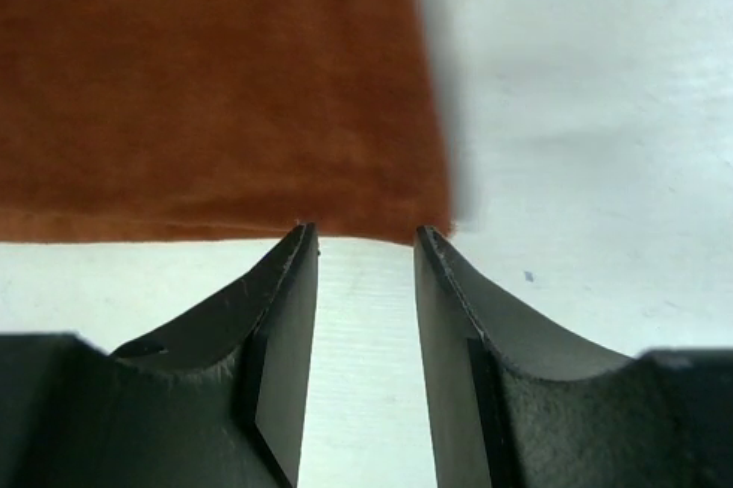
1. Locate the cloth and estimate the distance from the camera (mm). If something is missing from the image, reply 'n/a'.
(150, 41), 223 millimetres
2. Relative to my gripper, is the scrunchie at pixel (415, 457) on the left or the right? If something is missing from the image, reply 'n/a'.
n/a
